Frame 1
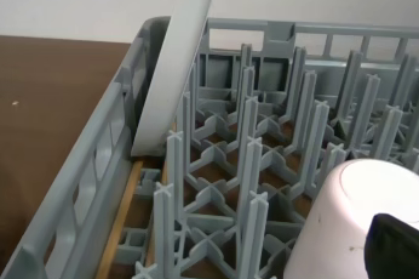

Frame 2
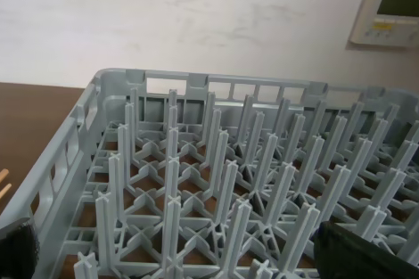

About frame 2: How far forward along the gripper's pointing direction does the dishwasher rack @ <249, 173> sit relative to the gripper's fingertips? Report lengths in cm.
25.0
